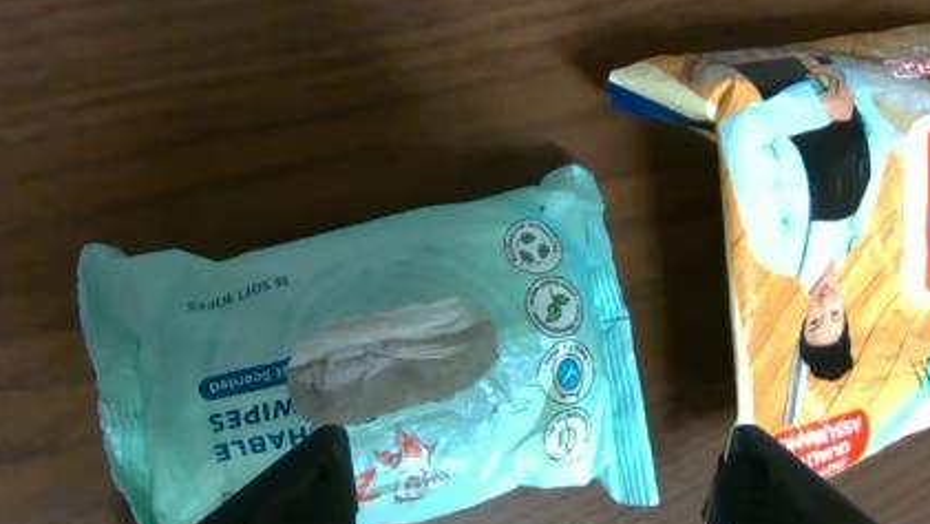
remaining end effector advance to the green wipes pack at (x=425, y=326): 56 millimetres
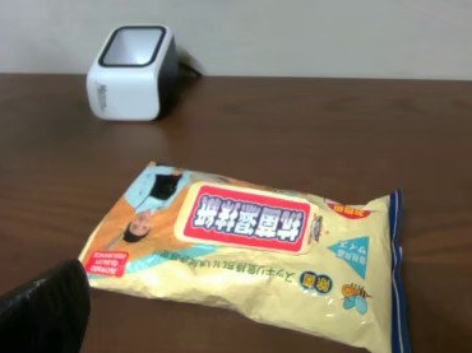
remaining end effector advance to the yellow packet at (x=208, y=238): 148 millimetres
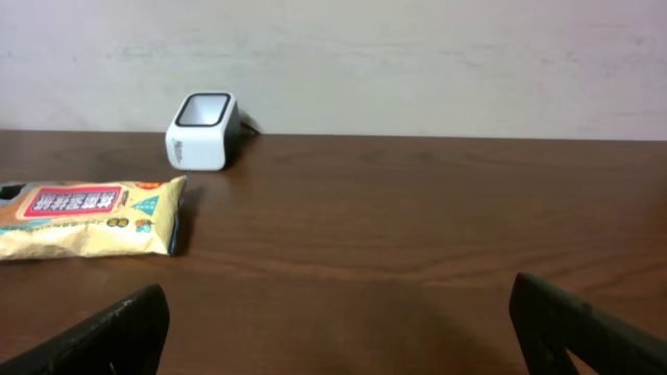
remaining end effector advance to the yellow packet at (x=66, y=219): 219 millimetres
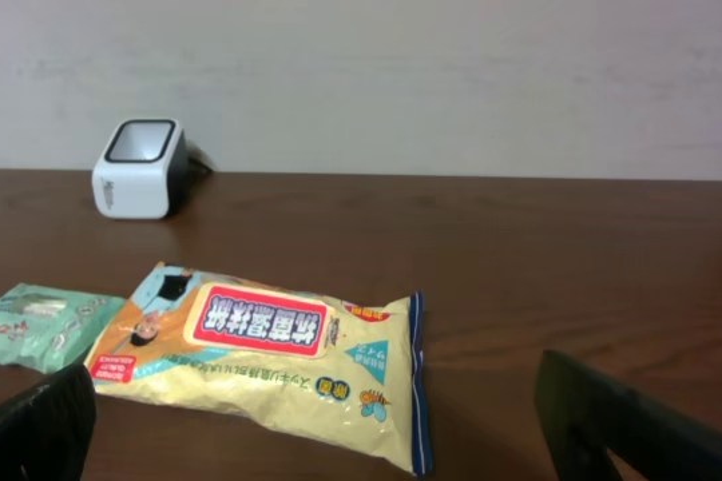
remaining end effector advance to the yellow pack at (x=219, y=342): 147 millimetres
